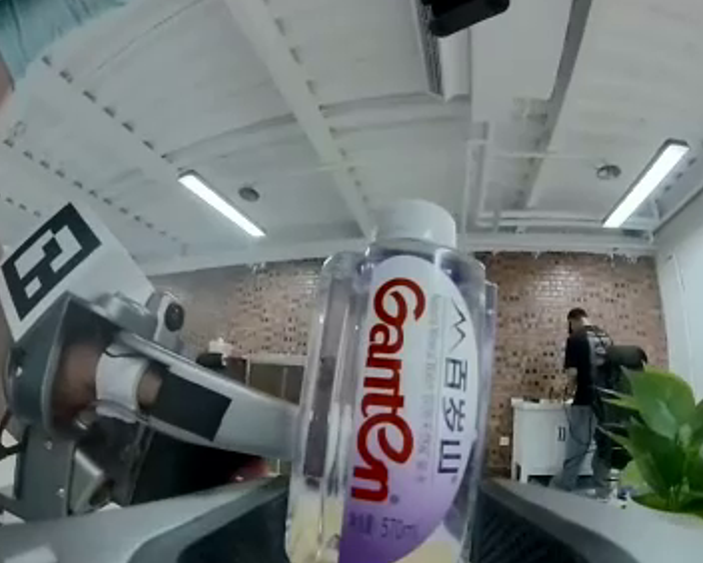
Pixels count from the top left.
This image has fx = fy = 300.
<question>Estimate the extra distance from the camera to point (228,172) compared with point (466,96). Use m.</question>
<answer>Approx. 1.11 m.</answer>
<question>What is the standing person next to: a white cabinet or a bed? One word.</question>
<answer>Cabinet</answer>
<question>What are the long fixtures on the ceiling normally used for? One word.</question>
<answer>Lighting</answer>
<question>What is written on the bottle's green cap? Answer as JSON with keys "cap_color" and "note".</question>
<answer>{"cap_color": "white", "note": "The cap is white, not green, and no writing is visible on it."}</answer>
